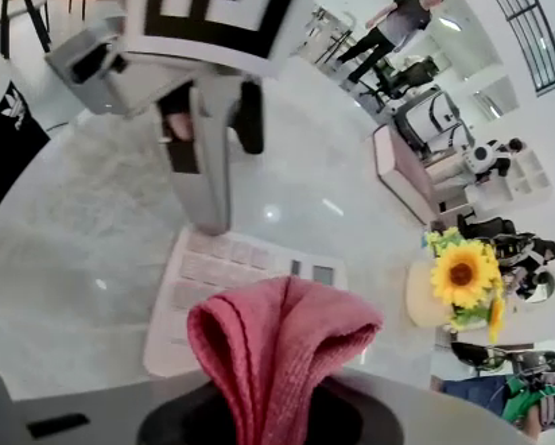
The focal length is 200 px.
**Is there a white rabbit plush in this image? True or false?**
False

**Out of the spot at column 190, row 201 and the spot at column 411, row 305, which one is the farther away?**
The spot at column 411, row 305

**Estimate the camera's range to the spot at column 205, row 169.**
11.1 centimetres

